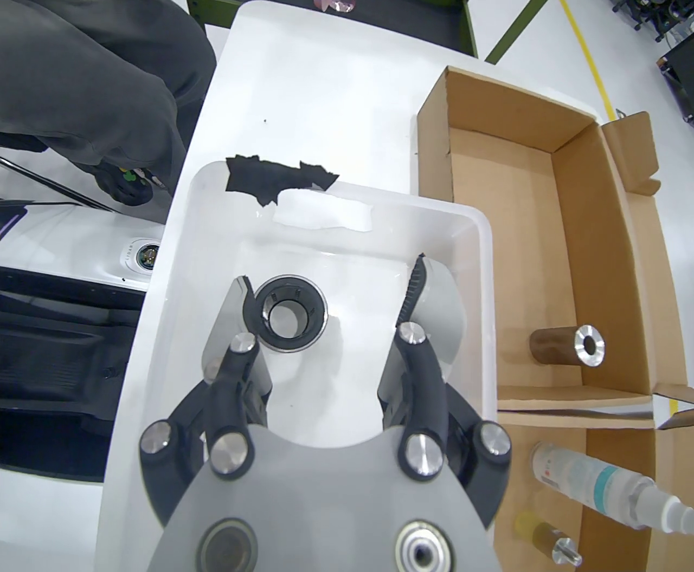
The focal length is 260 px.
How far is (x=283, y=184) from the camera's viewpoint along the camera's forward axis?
0.540 feet

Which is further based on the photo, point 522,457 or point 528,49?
point 528,49

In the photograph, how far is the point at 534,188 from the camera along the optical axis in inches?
12.70

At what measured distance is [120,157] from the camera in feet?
1.321

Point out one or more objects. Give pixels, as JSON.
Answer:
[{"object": "black ring", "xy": [290, 289]}]

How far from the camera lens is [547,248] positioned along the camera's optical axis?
0.305m

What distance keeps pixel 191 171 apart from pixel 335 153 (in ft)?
0.490

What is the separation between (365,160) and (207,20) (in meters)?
0.565

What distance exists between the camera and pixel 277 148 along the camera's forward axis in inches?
10.83

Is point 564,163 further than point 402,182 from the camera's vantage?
Yes

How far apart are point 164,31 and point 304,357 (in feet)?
1.935

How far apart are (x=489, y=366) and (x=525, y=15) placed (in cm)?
67.2

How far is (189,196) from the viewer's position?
144 millimetres

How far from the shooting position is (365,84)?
31.7 centimetres

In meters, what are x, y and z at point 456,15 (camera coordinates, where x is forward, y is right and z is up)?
(0.689, 0.337, 0.754)

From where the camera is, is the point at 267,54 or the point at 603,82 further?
the point at 603,82

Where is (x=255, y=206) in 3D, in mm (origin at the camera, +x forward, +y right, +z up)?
(190, -63, 51)

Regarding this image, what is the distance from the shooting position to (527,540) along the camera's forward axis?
0.697 ft
